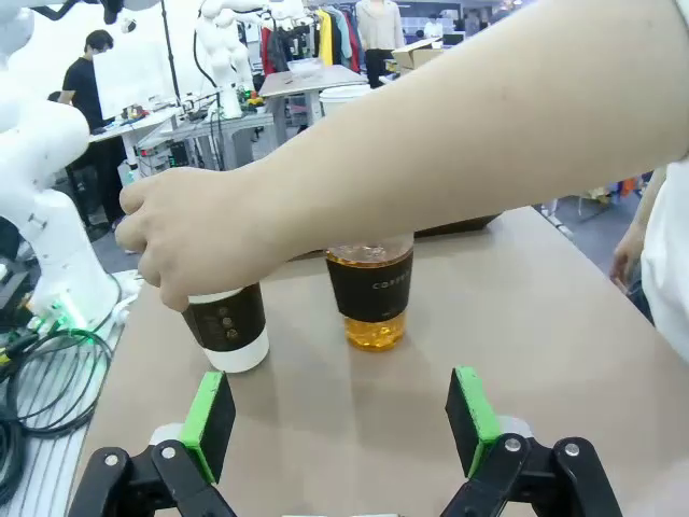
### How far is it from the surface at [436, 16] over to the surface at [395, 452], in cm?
690.7 cm

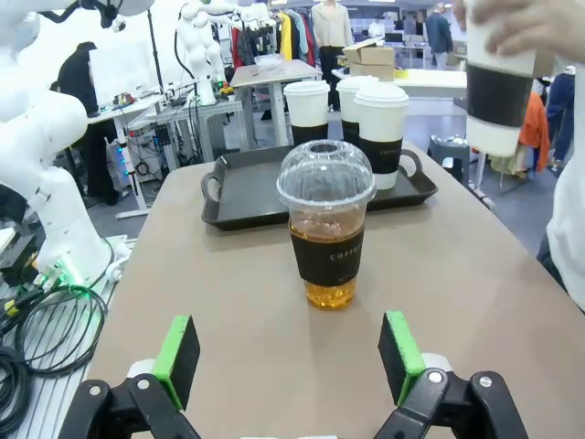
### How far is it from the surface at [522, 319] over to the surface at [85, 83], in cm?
248.3 cm

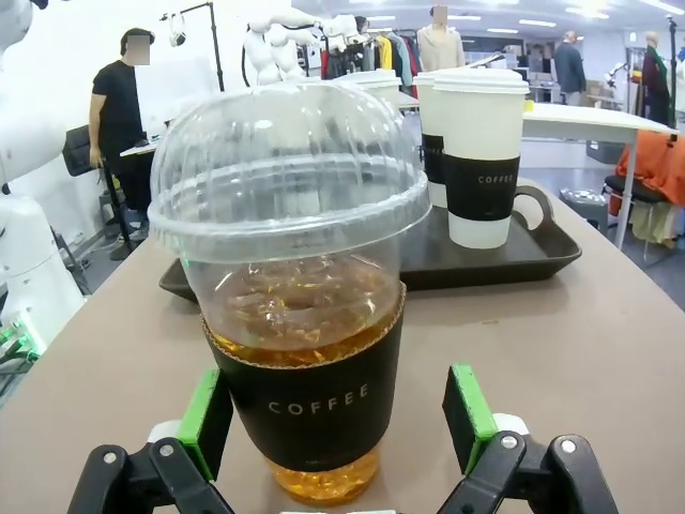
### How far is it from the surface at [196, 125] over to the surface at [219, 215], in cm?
2.3 cm

